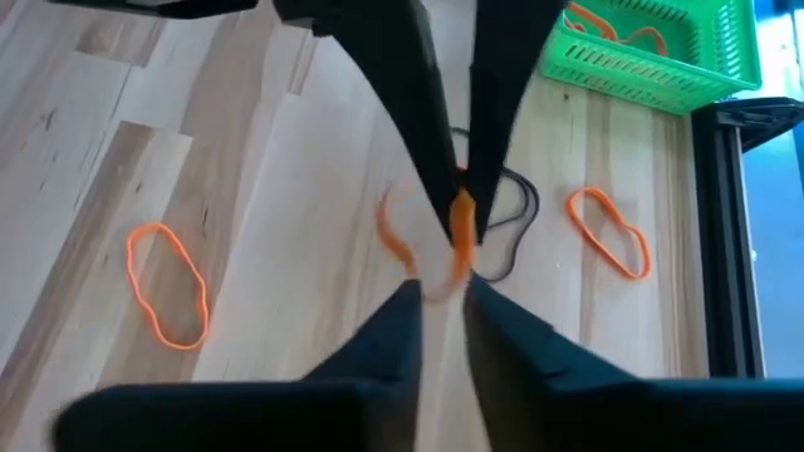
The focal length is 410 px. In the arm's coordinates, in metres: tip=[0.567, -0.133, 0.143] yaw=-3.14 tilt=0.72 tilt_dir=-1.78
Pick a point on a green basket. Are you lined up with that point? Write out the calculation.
Green basket: pixel (676, 82)
Where the gripper would land if lowered straight down: (384, 335)
Error right in the image ≈ 0.200 m
Error up in the image ≈ 0.176 m
Image right, in the arm's axes = (cos(yaw), sin(yaw)) = (cos(-3.14), sin(-3.14)) = (-1.000, -0.002)
Image up, in the arm's axes = (-sin(yaw), cos(yaw)) = (0.002, -1.000)
Move = error right × image right + error up × image up = 0.200 × (-1.000, -0.002) + 0.176 × (0.002, -1.000) = (-0.200, -0.176) m
Target = tip + move = (0.567, -0.133) + (-0.200, -0.176) = (0.367, -0.309) m
Distance to move = √((-0.200)² + (-0.176)²) = 0.266 m
Lined up (within 0.02 m)? 0.266 ≥ 0.02, so no
